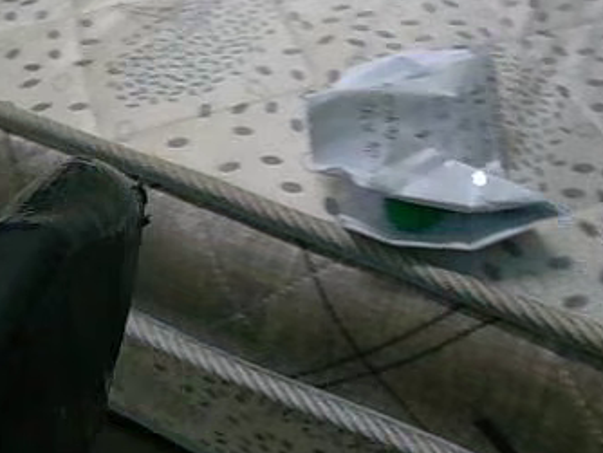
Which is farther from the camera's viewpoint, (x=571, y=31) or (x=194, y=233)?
(x=571, y=31)

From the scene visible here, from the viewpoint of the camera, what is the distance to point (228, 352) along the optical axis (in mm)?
303

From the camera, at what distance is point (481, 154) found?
0.911 feet

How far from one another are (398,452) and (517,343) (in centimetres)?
7.1

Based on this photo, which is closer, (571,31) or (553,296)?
(553,296)

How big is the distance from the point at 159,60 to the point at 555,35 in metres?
0.18

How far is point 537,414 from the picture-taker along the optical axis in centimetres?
24.9

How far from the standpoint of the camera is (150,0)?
1.220ft

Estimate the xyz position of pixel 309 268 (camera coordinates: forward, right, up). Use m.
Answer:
(0.270, 0.003, -0.015)

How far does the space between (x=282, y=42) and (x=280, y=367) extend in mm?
149

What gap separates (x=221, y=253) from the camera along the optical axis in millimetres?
283

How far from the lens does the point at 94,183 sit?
9.0 cm

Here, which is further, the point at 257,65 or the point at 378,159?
the point at 257,65

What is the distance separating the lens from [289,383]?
29.6cm

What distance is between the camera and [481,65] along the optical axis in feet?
0.89

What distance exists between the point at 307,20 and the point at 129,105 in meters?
0.10

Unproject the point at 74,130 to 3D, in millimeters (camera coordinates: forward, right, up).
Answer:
(311, -95, 40)

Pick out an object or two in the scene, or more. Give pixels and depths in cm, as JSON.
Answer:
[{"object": "wrapper", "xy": [417, 147], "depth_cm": 26.5}]
